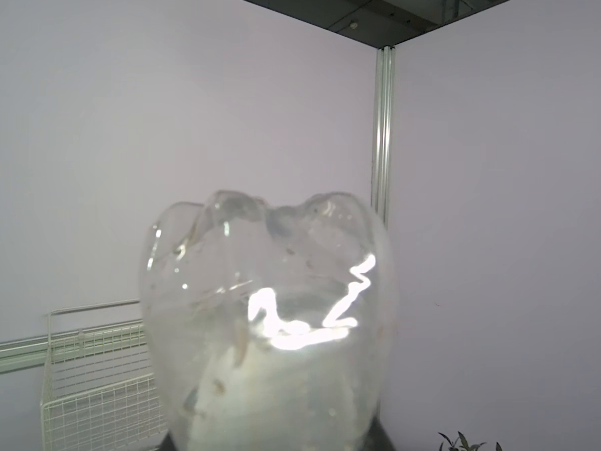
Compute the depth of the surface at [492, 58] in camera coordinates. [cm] roughly 66.5 cm
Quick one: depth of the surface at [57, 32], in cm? roughly 45.9 cm
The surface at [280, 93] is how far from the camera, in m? roughly 0.686 m
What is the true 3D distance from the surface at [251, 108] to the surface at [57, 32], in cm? roughly 32.0 cm
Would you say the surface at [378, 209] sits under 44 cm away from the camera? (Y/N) N
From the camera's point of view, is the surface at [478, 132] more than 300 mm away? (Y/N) Y
